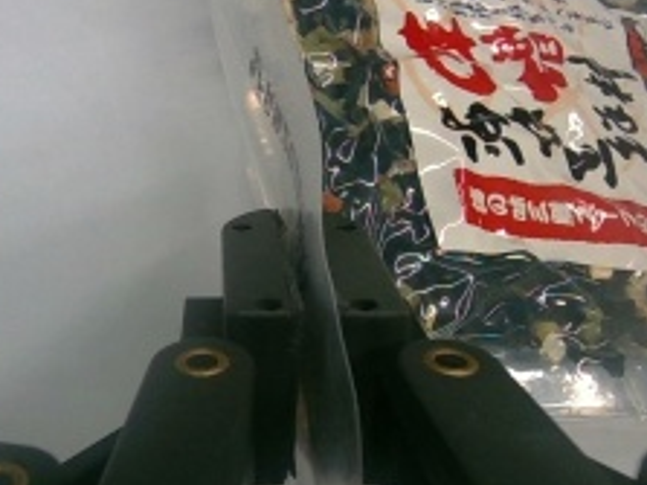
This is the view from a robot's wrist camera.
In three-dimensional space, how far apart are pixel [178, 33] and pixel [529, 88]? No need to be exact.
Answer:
The distance is about 9 centimeters.
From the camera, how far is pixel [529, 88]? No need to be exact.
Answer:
It's roughly 17 centimeters from the lens.
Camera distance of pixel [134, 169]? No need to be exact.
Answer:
Pixel [134, 169] sits about 13 centimeters away.
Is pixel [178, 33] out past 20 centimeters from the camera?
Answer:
No
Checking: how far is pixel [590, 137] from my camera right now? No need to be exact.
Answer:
Roughly 16 centimeters from the viewpoint.
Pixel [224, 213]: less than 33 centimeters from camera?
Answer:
Yes
